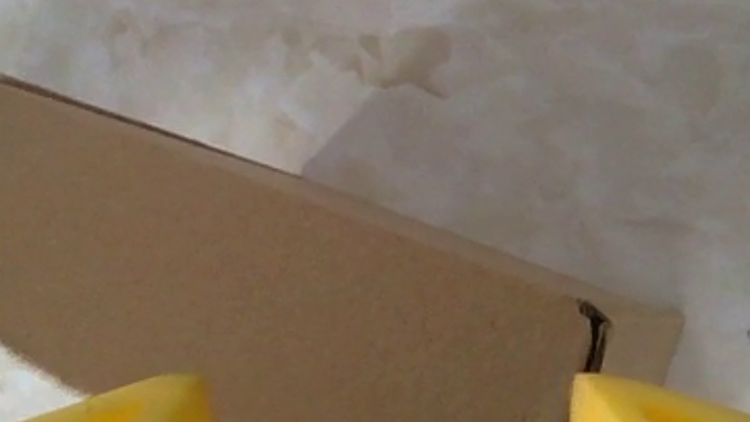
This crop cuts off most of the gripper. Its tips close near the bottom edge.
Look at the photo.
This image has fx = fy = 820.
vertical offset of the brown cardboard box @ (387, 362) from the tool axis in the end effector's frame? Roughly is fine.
Down 3 centimetres.

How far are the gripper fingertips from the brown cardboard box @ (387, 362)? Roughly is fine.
5 centimetres.

